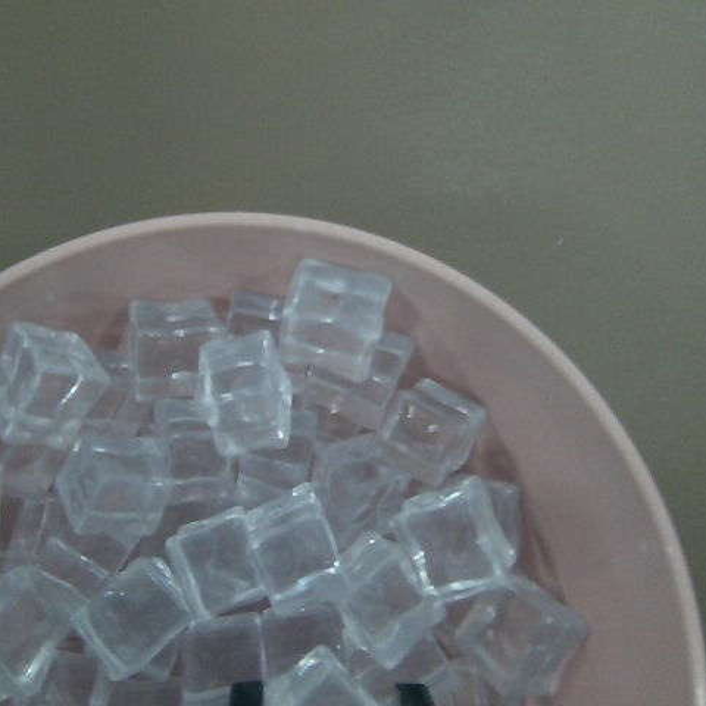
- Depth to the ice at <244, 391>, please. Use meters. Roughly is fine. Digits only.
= 0.18
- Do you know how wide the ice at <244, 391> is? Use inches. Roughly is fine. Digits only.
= 1
